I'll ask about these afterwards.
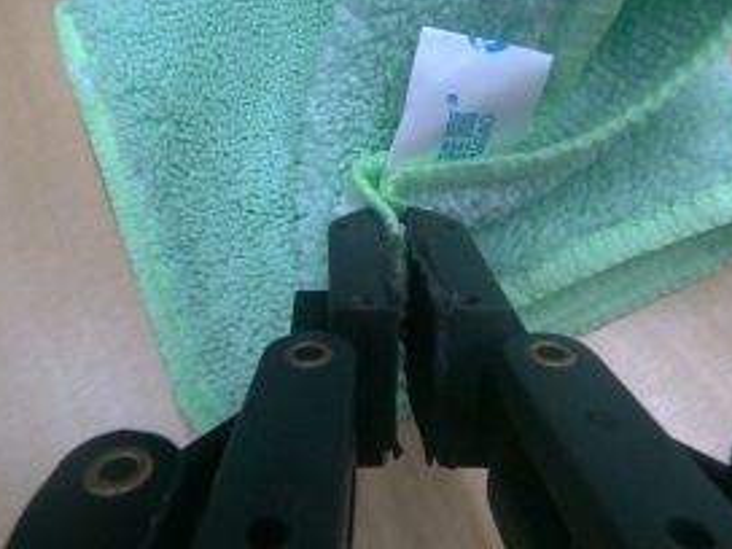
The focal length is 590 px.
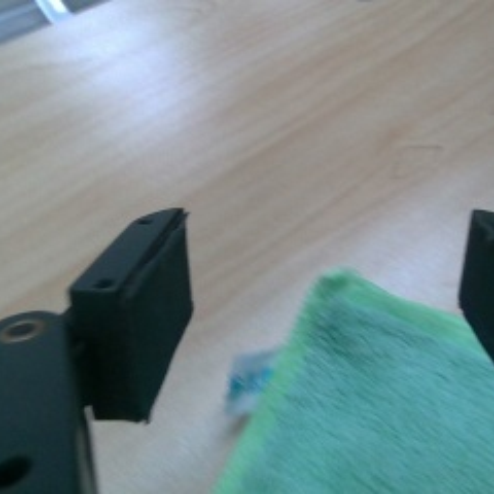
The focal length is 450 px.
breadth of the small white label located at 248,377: 0.5 inches.
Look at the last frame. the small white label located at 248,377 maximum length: 0.9 inches.
